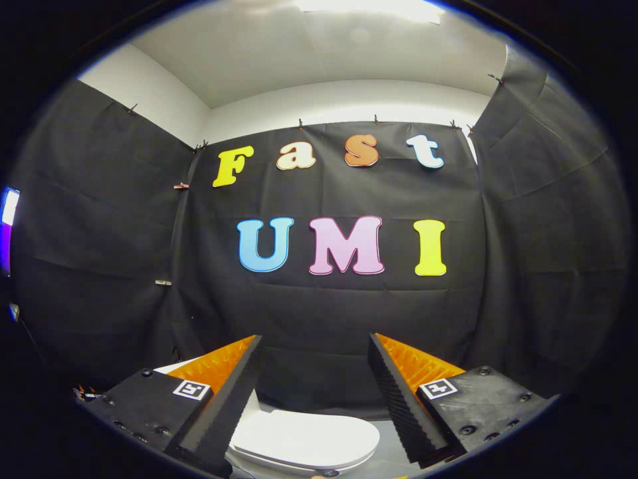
The camera's distance to the point at 234,302 comes out to 108.3 centimetres.
Comparing the point at 209,328 with the point at 195,120, the nearer to the camera is the point at 209,328.
From the lens, the point at 496,191 is about 83.8 centimetres away.
From the viewpoint of this photo, the point at 335,221 is 110.4 centimetres away.
The distance from the camera to the point at 260,326 is 101.6 centimetres.
The distance from the point at 195,120 to the point at 496,191 is 298.1 centimetres.
